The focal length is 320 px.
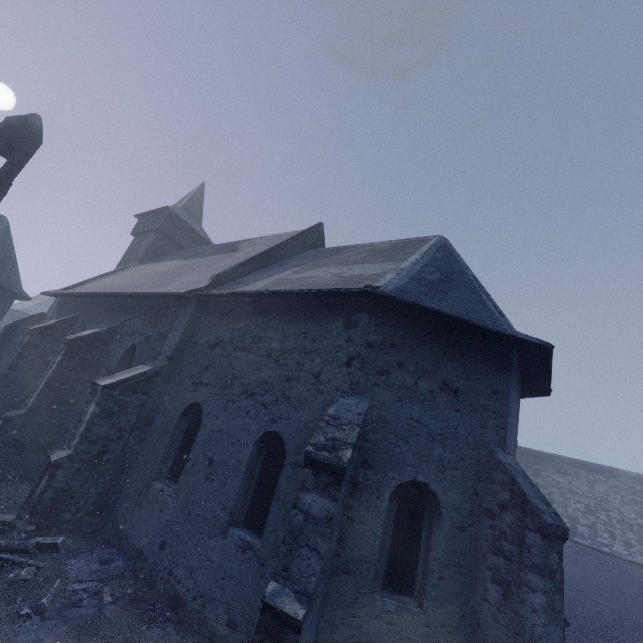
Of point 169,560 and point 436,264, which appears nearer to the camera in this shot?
point 169,560

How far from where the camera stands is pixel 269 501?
6418 mm

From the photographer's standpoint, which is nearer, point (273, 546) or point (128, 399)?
point (273, 546)

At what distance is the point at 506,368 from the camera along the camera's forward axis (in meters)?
6.91

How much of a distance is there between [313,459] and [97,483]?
264 inches

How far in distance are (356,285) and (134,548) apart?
7986 mm

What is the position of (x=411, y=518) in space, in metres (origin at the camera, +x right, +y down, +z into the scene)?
(1.65, 3.62, 5.90)

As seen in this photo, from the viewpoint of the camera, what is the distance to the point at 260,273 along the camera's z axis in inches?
460

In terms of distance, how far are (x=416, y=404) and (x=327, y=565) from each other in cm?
314

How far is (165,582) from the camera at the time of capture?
661 cm

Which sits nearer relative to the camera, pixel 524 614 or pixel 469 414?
pixel 524 614

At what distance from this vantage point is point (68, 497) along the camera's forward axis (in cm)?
768

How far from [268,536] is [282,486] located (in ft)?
2.75

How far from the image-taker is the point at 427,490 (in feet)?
20.0

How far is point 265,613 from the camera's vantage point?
424 cm

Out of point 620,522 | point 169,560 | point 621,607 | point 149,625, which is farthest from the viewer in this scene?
point 620,522

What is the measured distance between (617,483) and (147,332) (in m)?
36.2

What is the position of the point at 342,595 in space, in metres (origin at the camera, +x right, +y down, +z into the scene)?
(0.34, 4.52, 5.31)

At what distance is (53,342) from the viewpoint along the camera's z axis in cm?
1417

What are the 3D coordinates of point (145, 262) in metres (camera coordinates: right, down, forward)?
(-11.57, -3.86, 21.09)

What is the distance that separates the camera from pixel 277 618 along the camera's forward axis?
4176 mm

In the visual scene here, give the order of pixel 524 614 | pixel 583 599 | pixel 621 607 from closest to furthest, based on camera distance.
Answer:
1. pixel 524 614
2. pixel 583 599
3. pixel 621 607

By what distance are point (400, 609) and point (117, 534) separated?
6.87 meters
